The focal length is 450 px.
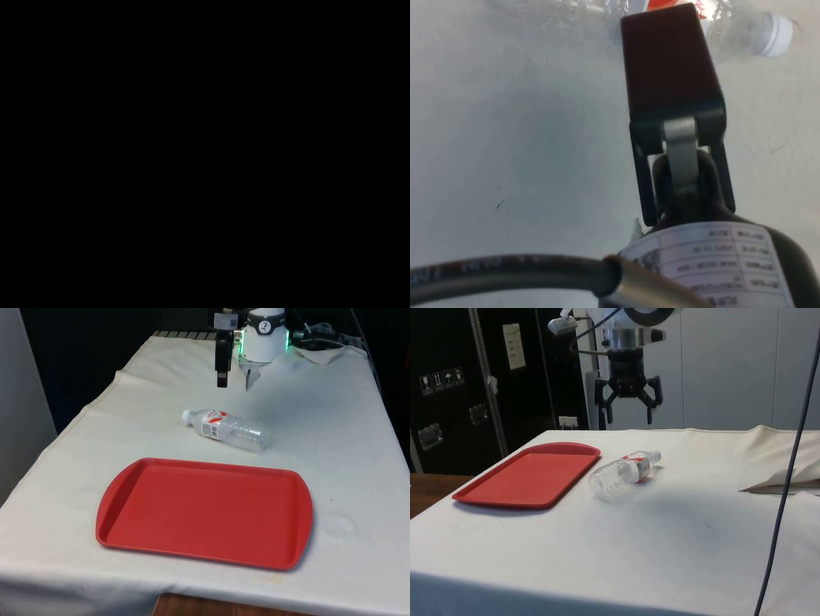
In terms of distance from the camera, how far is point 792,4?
0.369 meters

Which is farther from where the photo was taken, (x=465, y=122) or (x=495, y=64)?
(x=465, y=122)

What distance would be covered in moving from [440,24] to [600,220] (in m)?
0.266

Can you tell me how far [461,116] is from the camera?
0.420 m

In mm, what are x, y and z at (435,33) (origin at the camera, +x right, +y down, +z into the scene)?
(-146, -98, 369)

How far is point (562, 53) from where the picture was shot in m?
0.386

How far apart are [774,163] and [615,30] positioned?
0.238 m

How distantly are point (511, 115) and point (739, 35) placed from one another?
21.4cm

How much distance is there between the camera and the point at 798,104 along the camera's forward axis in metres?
0.429

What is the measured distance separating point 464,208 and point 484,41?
0.201 m

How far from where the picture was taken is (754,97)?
422mm

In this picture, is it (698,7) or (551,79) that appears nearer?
(698,7)

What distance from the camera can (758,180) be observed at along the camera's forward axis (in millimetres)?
488

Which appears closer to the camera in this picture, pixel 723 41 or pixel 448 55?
pixel 723 41

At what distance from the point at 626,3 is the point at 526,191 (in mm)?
245

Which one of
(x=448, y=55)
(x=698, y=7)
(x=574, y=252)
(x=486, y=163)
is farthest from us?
(x=574, y=252)

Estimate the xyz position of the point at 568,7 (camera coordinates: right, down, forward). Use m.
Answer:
(-0.031, -0.097, 0.302)

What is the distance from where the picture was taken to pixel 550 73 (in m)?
0.397

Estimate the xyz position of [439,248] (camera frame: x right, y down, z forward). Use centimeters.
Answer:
(-20.8, 11.1, 53.2)

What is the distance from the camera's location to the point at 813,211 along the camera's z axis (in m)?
0.519

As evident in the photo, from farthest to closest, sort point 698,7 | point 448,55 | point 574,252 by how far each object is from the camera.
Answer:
1. point 574,252
2. point 448,55
3. point 698,7

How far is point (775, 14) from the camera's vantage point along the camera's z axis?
1.224 ft

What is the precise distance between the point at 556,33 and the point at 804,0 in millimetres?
203
